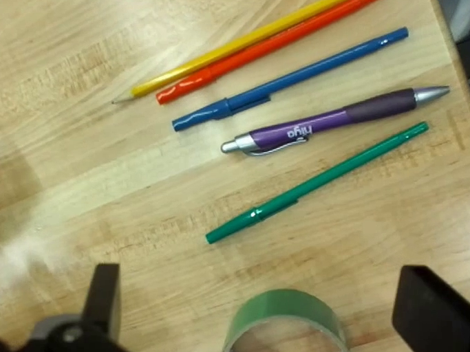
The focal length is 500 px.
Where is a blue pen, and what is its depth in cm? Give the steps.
Location: (290, 80)
Opposite edges: (174, 128), (407, 35)
Apparent span = √((407 - 174)² + (128 - 35)²) = 251 px
Physical span ≈ 15.0 cm
Depth = focal length × physical span / apparent span = 500 × 15.0 / 251 = 29.9 cm
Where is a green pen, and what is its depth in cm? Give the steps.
Location: (318, 181)
Opposite edges: (207, 240), (428, 126)
Apparent span = √((428 - 207)² + (240 - 126)²) = 249 px
Physical span ≈ 15.4 cm
Depth = focal length × physical span / apparent span = 500 × 15.4 / 249 = 30.9 cm
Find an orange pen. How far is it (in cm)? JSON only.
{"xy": [272, 42], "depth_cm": 31.5}
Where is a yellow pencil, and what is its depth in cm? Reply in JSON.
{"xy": [239, 44], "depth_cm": 31.8}
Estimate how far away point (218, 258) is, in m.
0.357
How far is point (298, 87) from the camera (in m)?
0.322
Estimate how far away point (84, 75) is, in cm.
35.3
